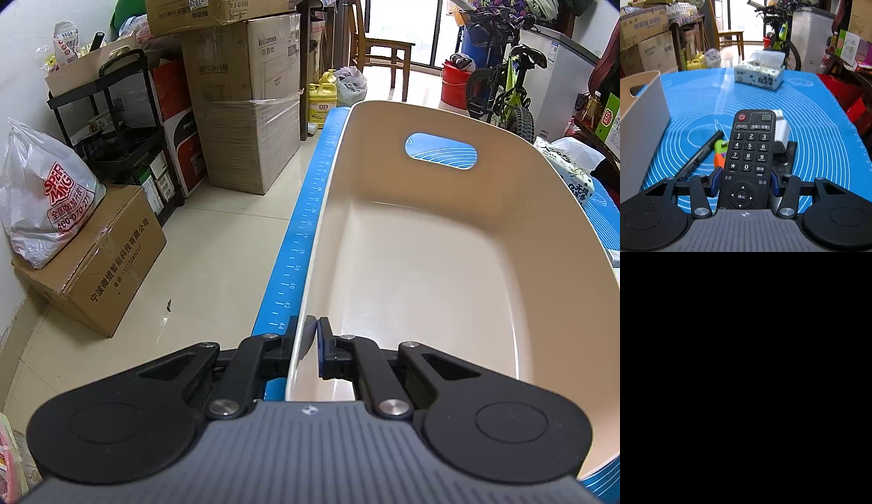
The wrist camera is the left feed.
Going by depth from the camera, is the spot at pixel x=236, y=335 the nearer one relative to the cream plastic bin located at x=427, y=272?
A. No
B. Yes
A.
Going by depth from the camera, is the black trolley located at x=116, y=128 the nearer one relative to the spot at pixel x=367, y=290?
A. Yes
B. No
B.
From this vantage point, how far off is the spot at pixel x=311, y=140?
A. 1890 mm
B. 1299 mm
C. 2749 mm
B.
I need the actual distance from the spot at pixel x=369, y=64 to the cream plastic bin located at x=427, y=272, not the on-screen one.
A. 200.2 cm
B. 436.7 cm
A.
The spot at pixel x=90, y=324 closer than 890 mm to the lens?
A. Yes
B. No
A.
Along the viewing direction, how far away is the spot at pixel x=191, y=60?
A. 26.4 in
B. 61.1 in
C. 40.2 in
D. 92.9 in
A.
